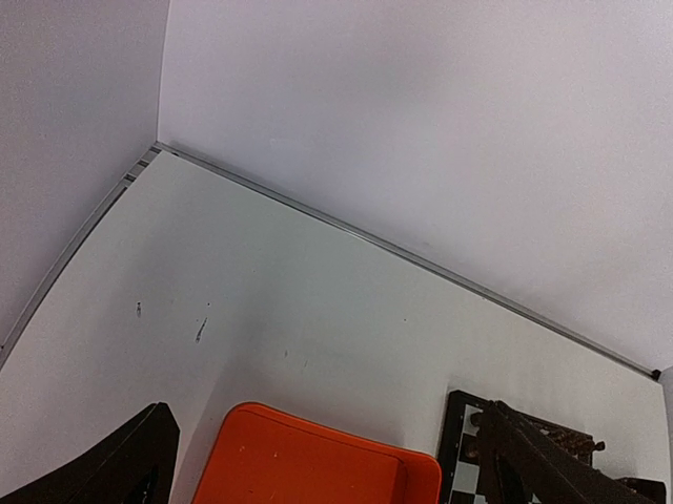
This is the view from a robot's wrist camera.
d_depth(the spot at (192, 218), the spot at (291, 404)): 72 millimetres.
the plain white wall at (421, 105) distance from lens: 328 millimetres.
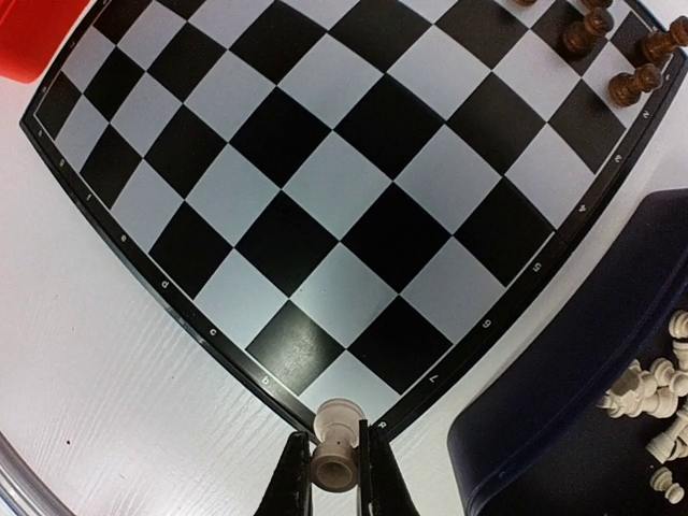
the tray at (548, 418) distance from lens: 109 millimetres.
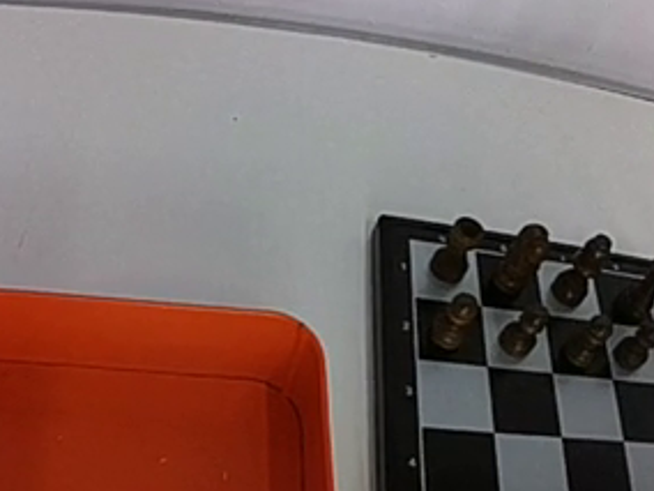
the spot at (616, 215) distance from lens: 434 millimetres.
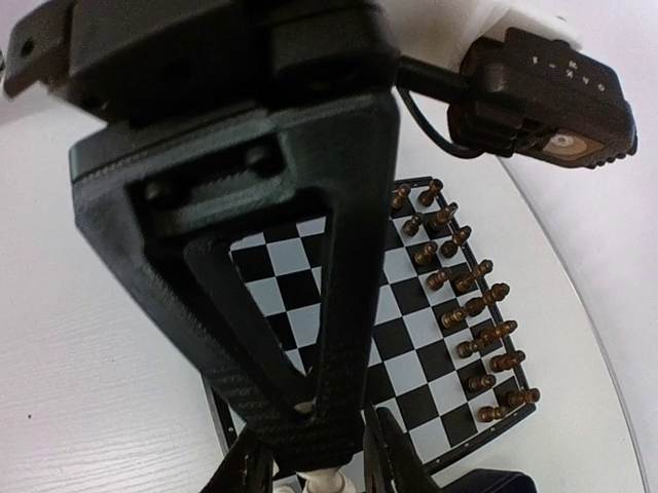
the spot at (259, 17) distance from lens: 39 millimetres.
